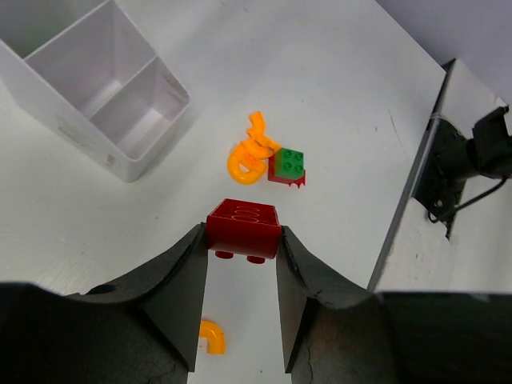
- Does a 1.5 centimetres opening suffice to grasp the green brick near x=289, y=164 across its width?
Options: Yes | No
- No
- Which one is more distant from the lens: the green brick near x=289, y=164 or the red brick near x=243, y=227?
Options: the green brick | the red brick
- the green brick
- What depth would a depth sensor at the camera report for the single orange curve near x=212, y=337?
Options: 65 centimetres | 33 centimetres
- 33 centimetres
